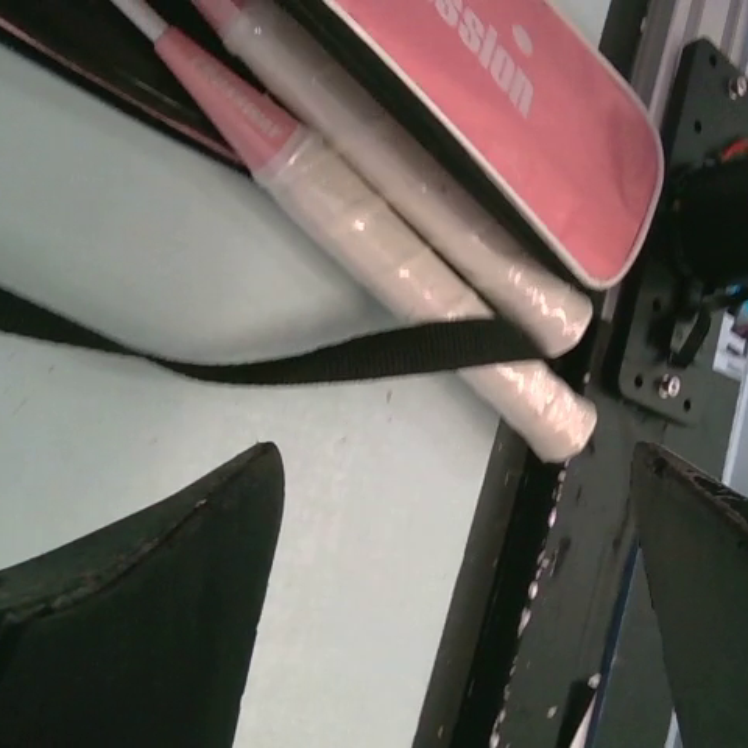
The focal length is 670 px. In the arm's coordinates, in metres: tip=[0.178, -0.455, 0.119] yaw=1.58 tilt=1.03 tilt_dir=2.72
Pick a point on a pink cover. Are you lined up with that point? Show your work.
Pink cover: pixel (501, 94)
Where the gripper would land if lowered straight down: (284, 431)
Gap right in the image ≈ 0.053 m
Gap up in the image ≈ 0.114 m
Image right, in the arm's axes = (cos(yaw), sin(yaw)) = (cos(1.58), sin(1.58)) = (-0.009, 1.000)
Image up, in the arm's axes = (-sin(yaw), cos(yaw)) = (-1.000, -0.009)
Move = gap right · image right + gap up · image up = 0.053 · (-0.009, 1.000) + 0.114 · (-1.000, -0.009) = (-0.114, 0.052) m
Target = tip + move = (0.178, -0.455) + (-0.114, 0.052) = (0.064, -0.403) m
Length of the move = √((-0.114)² + 0.052²) = 0.125 m
Lined up (within 0.02 m)? 0.125 ≥ 0.02, so no
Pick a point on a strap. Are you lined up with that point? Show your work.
Strap: pixel (36, 318)
Where the gripper would land if lowered straight down: (284, 431)
Gap right in the image ≈ -0.076 m
Gap up in the image ≈ 0.037 m
Image right, in the arm's axes = (cos(yaw), sin(yaw)) = (cos(1.58), sin(1.58)) = (-0.009, 1.000)
Image up, in the arm's axes = (-sin(yaw), cos(yaw)) = (-1.000, -0.009)
Move = gap right · image right + gap up · image up = -0.076 · (-0.009, 1.000) + 0.037 · (-1.000, -0.009) = (-0.036, -0.076) m
Target = tip + move = (0.178, -0.455) + (-0.036, -0.076) = (0.142, -0.531) m
Length of the move = √((-0.036)² + (-0.076)²) = 0.084 m
Lined up (within 0.02 m)? 0.084 ≥ 0.02, so no
